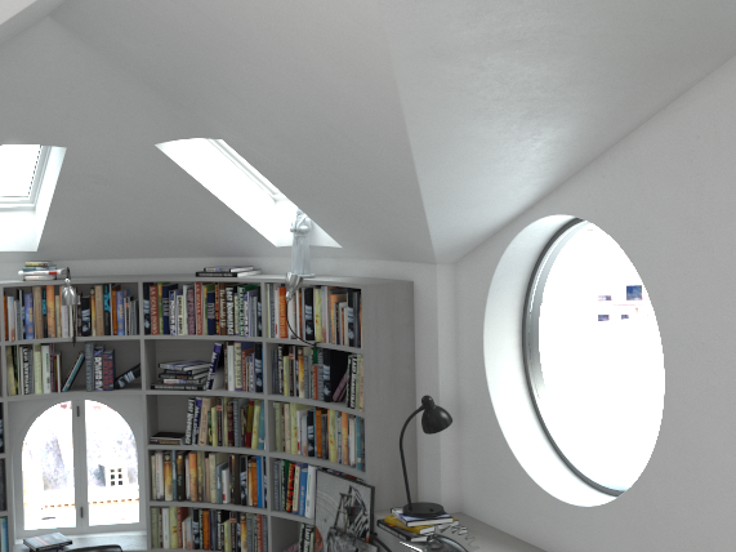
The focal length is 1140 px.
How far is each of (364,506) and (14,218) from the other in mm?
3103

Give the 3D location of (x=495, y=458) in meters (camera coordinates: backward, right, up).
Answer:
(-6.50, 0.71, -1.02)

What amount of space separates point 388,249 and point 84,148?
1947 millimetres

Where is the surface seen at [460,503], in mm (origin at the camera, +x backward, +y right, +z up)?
(-6856, 544, -1345)

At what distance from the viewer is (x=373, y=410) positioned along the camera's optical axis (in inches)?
270

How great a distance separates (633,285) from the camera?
3340cm

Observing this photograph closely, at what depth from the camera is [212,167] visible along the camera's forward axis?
7146 mm

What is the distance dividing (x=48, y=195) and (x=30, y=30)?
1.75 metres

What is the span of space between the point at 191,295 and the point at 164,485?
134 centimetres

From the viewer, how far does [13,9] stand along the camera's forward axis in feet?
10.8

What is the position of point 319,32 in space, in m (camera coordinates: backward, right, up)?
(-4.21, -0.18, 0.90)

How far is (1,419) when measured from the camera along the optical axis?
760cm

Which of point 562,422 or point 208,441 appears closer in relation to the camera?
point 208,441

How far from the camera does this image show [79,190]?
7225 mm

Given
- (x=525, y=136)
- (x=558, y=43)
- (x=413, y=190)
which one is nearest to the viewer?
(x=558, y=43)

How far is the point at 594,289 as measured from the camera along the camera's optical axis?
110ft

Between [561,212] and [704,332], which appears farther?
[561,212]

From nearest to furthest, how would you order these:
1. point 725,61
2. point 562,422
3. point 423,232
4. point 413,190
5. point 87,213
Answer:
point 725,61
point 413,190
point 423,232
point 87,213
point 562,422

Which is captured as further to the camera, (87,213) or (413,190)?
(87,213)

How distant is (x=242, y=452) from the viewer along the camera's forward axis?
763 cm

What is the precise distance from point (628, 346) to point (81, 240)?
58.6 feet

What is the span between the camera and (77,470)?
8197 millimetres

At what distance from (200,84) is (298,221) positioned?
188 cm
